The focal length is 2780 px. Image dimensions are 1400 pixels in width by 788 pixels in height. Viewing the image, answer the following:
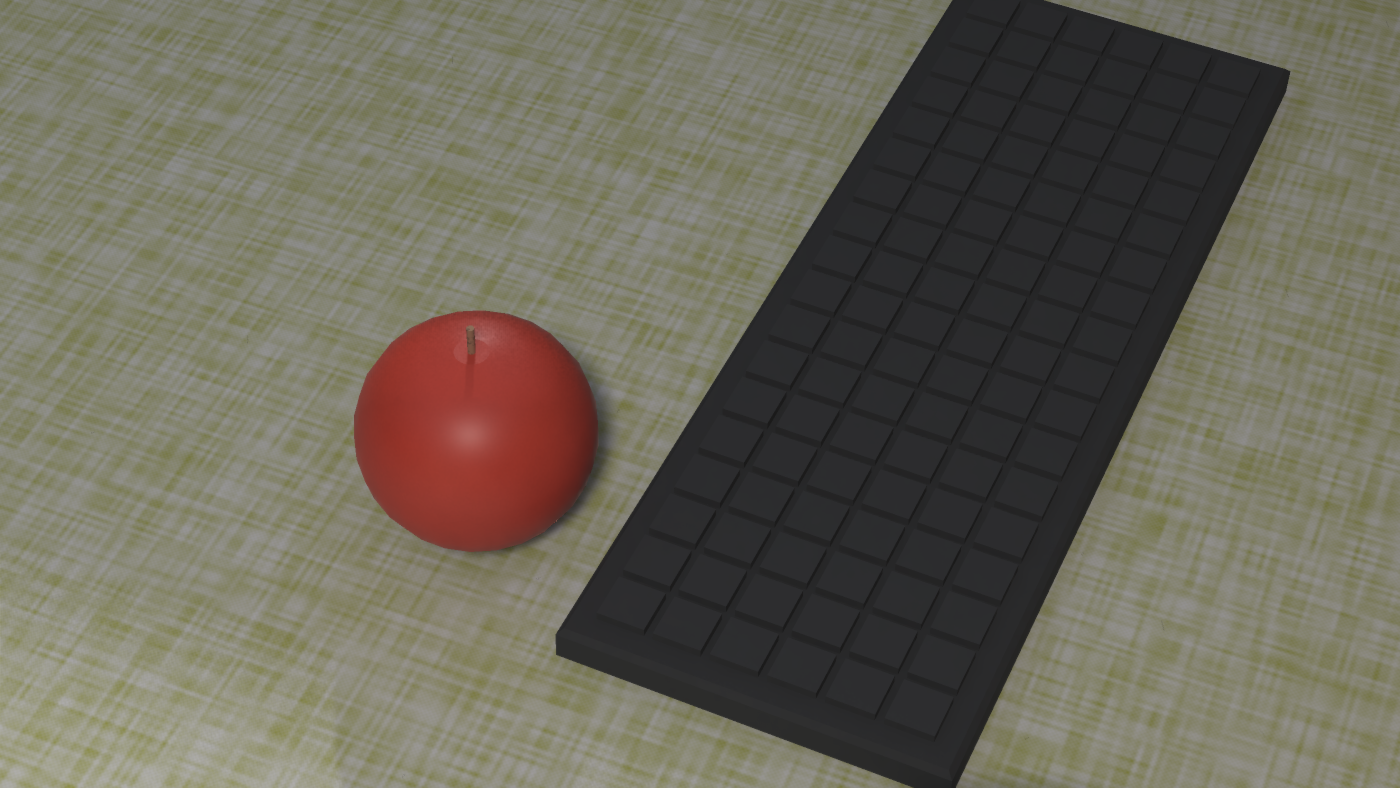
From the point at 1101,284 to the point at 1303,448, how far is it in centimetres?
9.0

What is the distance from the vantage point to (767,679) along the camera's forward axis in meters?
0.839

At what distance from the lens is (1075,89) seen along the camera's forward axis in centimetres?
102.7

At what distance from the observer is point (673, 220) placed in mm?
1000

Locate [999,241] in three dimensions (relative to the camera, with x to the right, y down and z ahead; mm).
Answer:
(105, -53, 975)

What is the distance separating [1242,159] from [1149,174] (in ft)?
0.122

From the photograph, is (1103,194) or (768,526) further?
(1103,194)

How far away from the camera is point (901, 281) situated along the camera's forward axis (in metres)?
0.956

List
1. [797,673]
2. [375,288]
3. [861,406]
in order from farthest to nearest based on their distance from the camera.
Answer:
[375,288]
[861,406]
[797,673]

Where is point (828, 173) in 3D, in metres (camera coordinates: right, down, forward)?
(0.047, -0.081, 1.019)

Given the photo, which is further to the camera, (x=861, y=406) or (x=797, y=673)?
(x=861, y=406)

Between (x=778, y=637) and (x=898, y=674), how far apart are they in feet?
0.126

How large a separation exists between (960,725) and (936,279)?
188 millimetres

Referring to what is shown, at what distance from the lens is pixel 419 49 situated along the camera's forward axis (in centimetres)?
106.4

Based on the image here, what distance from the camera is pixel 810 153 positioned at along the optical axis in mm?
1026

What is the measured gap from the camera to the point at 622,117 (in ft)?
3.408

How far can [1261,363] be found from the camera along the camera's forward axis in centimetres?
95.5
